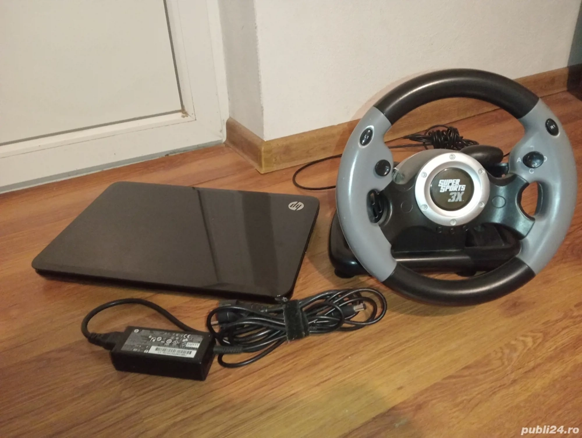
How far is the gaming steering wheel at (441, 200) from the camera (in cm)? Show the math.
Endpoints: (337, 187), (577, 187)
Actual size ≈ 27.2 cm
Apparent size = 577 - 337 = 240 px
Focal length ≈ 470 px
Depth = focal length × actual size / apparent size = 470 × 27.2 / 240 = 53.3 cm
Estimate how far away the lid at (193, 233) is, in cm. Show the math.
Endpoints: (48, 245), (302, 264)
Actual size ≈ 39.5 cm
Apparent size = √((302 - 48)² + (264 - 245)²) = 255 px
Depth = focal length × actual size / apparent size = 470 × 39.5 / 255 = 72.8 cm
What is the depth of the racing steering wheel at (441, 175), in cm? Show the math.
Endpoints: (337, 187), (577, 187)
Actual size ≈ 27.2 cm
Apparent size = 577 - 337 = 240 px
Depth = focal length × actual size / apparent size = 470 × 27.2 / 240 = 53.3 cm
